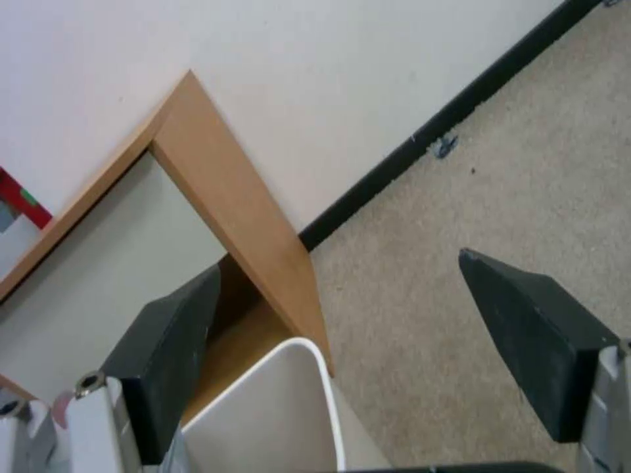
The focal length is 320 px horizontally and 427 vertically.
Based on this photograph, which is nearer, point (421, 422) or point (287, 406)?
point (287, 406)

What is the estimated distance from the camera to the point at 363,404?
555 millimetres

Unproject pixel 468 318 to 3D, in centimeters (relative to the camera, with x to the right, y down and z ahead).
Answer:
(25.7, 10.5, 54.2)

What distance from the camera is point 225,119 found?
2.426ft

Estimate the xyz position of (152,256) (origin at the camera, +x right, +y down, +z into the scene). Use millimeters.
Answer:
(-234, 22, 452)

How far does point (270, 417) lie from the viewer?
334mm

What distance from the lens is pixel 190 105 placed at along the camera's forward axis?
1.869ft

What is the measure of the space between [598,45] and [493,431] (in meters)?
0.713

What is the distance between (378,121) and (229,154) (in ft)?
1.286

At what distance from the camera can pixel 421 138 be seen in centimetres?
86.5

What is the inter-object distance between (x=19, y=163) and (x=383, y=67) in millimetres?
843

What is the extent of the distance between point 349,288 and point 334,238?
0.164 m

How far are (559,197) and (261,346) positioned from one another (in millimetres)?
592

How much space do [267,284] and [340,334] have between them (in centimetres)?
22.8

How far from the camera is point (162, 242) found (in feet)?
1.468

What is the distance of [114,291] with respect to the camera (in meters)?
0.460

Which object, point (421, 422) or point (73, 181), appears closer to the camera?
point (421, 422)

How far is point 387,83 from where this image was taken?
2.588 ft

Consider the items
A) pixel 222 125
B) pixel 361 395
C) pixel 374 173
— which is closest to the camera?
pixel 361 395

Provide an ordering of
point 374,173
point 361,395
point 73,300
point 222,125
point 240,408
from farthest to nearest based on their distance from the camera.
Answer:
point 374,173
point 222,125
point 361,395
point 73,300
point 240,408

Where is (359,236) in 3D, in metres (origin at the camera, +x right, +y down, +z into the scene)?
(0.108, 0.001, 0.821)

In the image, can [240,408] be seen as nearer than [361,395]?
Yes

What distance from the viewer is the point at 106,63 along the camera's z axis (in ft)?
2.145
